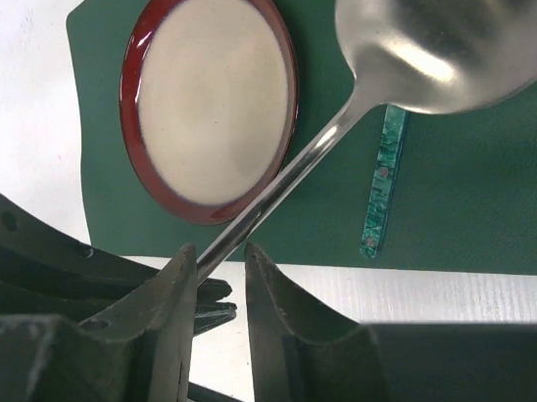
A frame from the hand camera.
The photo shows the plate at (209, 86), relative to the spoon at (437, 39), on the left.
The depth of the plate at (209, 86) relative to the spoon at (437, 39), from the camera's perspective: farther.
